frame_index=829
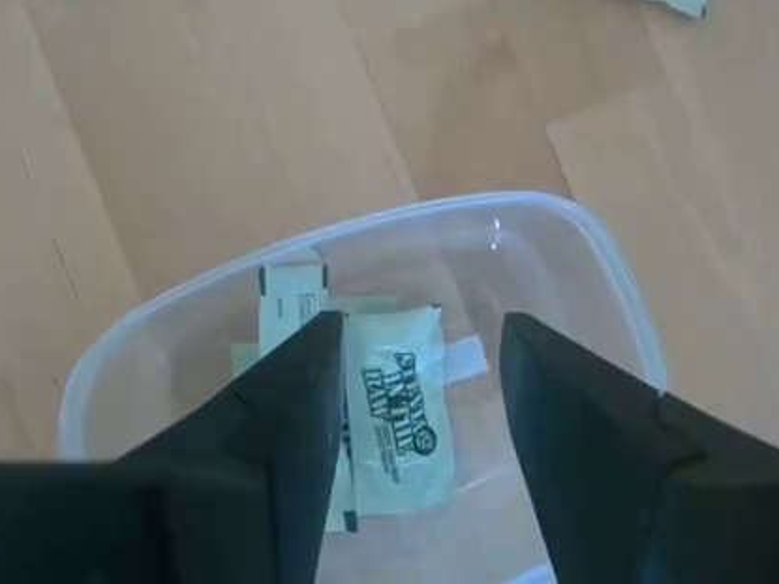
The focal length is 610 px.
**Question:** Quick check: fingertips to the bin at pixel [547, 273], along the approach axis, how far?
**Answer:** Roughly 0.087 m

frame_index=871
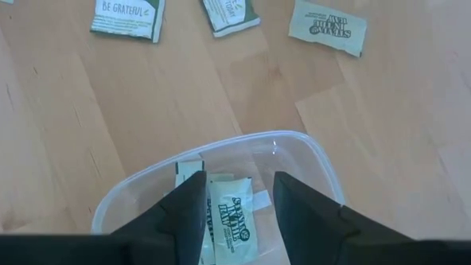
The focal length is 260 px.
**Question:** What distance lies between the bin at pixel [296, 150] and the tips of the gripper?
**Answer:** Roughly 0.106 m

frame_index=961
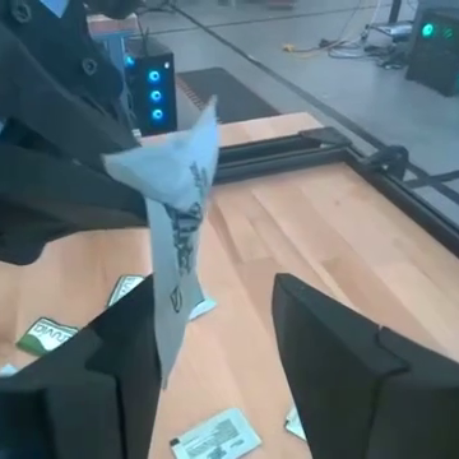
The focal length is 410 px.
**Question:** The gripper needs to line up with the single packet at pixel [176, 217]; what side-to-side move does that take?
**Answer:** 0.013 m left

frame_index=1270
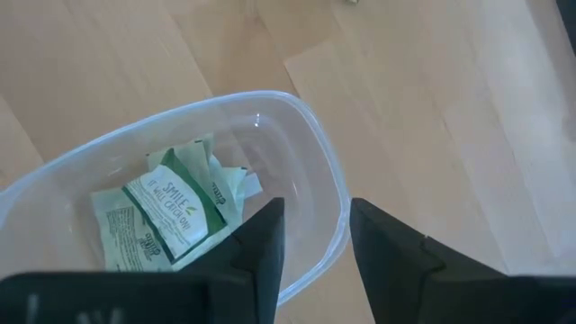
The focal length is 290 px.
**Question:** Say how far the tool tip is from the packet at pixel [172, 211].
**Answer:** Roughly 0.078 m

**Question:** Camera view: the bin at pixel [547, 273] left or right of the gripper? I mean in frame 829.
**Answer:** Right

